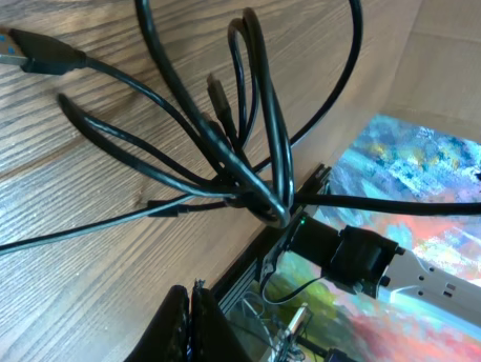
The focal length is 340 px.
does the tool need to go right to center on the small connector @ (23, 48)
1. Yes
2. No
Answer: 2. No
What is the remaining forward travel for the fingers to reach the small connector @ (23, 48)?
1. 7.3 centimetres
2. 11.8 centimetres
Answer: 1. 7.3 centimetres
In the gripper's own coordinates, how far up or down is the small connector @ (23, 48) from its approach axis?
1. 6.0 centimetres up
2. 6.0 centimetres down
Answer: 1. 6.0 centimetres up
